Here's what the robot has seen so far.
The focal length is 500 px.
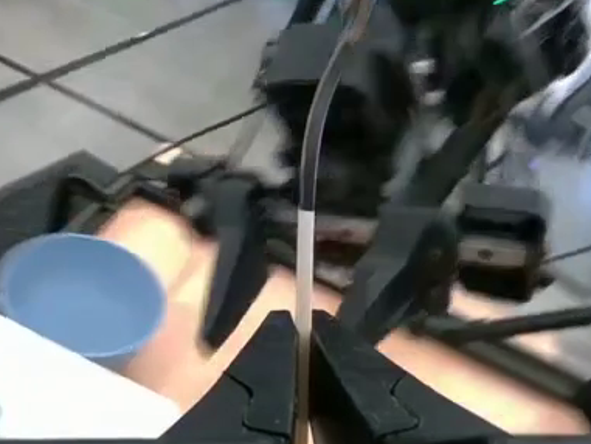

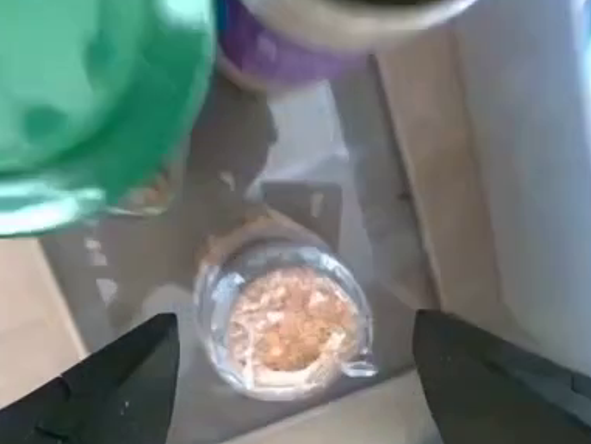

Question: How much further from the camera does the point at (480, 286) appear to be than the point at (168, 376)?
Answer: 3.4 inches.

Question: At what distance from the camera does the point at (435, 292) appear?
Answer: 6.9 inches.

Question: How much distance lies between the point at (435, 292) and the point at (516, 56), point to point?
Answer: 3.1 inches.

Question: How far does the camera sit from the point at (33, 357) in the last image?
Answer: 5.9 inches.

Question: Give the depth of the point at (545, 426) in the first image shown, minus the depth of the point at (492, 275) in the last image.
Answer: 20.8 inches.

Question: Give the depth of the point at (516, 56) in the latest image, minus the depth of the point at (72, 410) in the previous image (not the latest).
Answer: -9.1 inches.

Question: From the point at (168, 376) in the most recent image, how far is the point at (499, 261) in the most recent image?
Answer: 5.0 inches.

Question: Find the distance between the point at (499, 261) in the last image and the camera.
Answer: 7.0 inches.

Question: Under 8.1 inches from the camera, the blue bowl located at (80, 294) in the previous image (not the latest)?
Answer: No.

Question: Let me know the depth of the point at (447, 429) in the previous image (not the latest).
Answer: 2.4 inches.

